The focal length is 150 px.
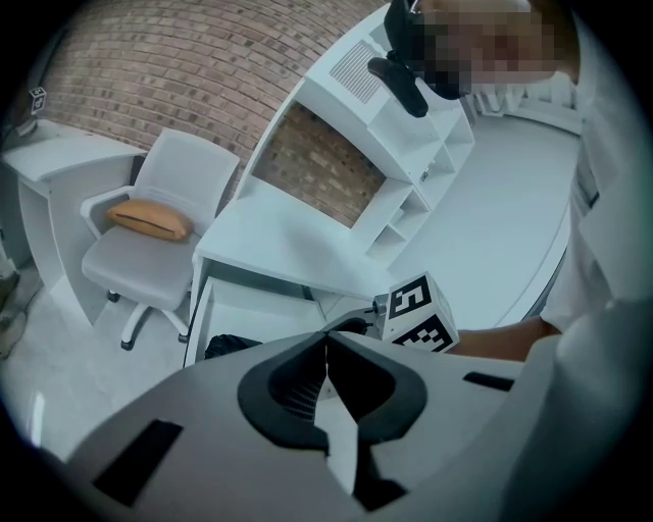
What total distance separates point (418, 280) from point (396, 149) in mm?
977

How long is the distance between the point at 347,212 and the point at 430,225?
0.68 meters

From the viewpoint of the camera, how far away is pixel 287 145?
67.5cm

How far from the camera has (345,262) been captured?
61.5cm

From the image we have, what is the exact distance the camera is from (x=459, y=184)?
93.8cm

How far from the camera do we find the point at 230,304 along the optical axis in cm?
38.6

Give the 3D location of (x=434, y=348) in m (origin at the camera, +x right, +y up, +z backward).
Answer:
(0.114, -0.094, -0.129)

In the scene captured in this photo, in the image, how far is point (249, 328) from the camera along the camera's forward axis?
14.89 inches

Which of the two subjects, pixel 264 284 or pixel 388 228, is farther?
pixel 388 228

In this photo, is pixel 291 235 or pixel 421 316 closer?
pixel 421 316

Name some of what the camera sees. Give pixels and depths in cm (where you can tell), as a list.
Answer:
- drawer (255,305): 41.8 cm
- orange cushion (153,220)
- umbrella (227,347): 25.2 cm

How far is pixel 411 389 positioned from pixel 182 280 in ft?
2.34

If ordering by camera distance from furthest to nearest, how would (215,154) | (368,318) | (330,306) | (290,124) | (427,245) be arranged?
1. (427,245)
2. (290,124)
3. (215,154)
4. (330,306)
5. (368,318)

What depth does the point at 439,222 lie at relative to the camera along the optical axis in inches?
39.89

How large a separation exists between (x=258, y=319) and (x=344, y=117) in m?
0.80

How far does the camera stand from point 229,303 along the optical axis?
38.3 cm

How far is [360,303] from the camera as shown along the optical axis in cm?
49.2

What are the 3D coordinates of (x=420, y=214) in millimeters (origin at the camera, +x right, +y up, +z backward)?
(625, 291, -894)
